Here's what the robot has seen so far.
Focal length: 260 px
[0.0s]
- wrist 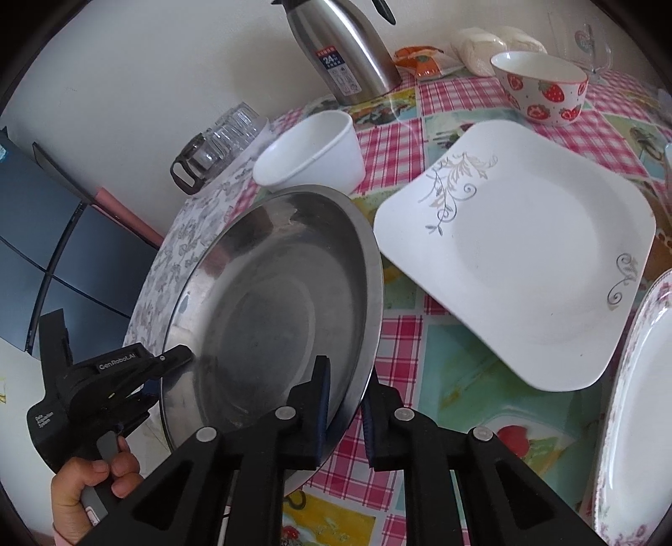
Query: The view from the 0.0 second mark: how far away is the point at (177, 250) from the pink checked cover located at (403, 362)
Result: about 49.6 cm
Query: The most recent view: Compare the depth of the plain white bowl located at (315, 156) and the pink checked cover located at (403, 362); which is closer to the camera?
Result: the pink checked cover
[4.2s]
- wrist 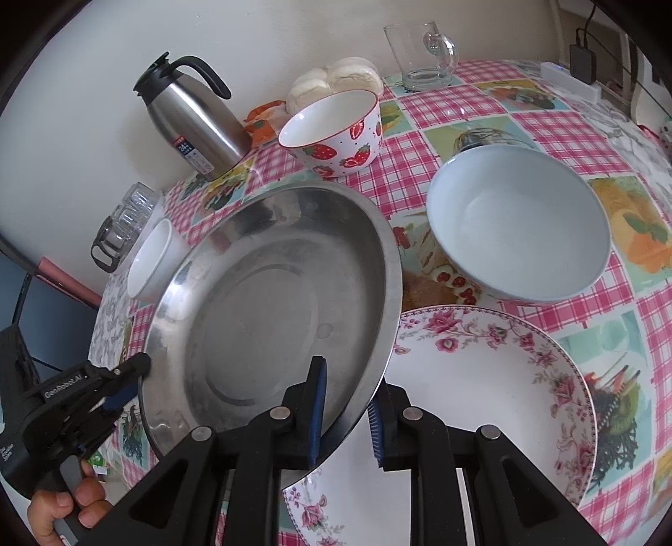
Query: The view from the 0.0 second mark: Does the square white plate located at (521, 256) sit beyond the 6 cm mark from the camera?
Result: yes
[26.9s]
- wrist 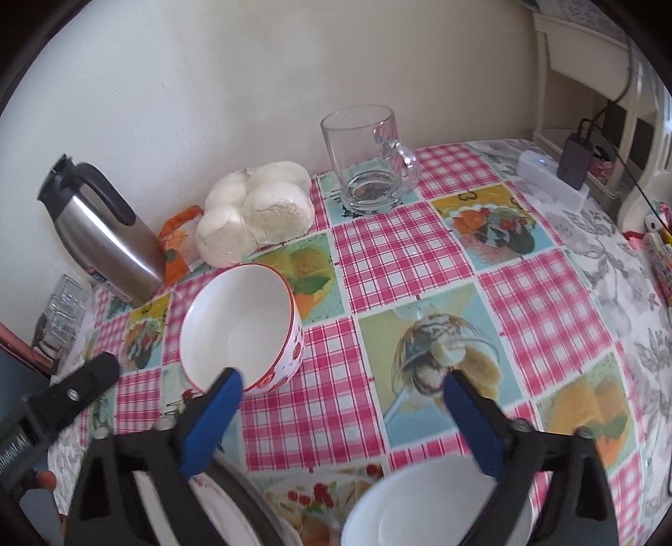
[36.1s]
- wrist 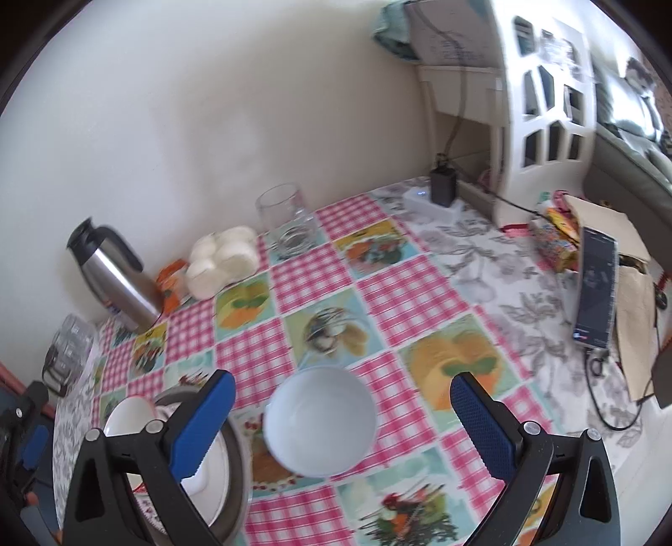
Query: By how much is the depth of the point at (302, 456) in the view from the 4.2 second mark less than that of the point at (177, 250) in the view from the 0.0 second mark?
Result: 38.0 cm
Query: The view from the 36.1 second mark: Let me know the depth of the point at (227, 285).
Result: about 46.1 cm
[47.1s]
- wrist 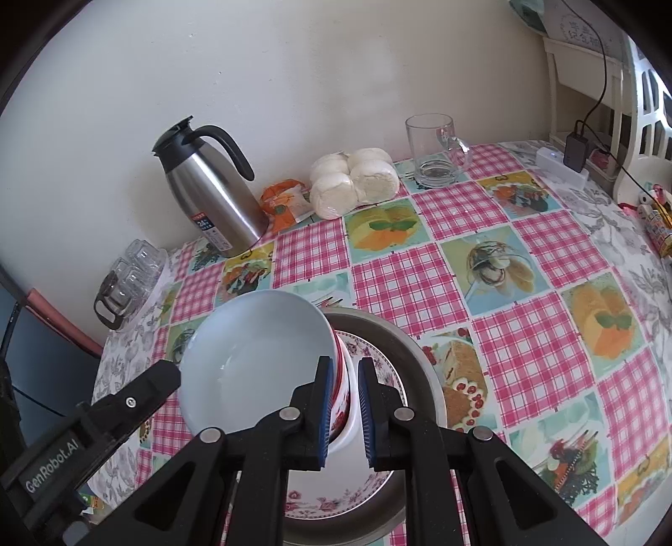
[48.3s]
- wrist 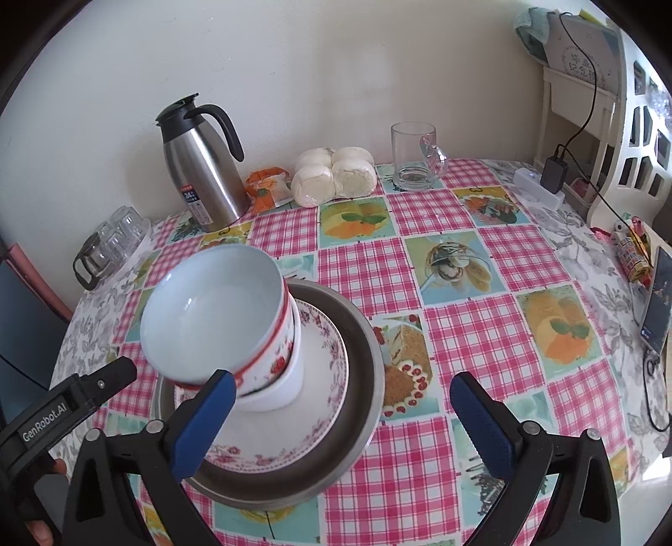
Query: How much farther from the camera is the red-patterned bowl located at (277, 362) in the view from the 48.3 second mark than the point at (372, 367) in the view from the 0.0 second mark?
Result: 6.6 cm
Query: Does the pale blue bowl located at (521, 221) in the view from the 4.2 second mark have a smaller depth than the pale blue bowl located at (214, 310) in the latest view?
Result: yes
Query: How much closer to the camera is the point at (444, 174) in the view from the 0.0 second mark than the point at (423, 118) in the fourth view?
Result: 33.5 cm
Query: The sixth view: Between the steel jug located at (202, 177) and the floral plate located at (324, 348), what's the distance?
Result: about 38.3 cm
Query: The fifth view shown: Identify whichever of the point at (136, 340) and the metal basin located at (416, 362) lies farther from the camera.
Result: the point at (136, 340)
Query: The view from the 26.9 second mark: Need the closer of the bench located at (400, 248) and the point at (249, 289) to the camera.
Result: the point at (249, 289)
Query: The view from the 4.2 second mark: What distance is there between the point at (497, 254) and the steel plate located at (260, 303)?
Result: about 17.2 cm
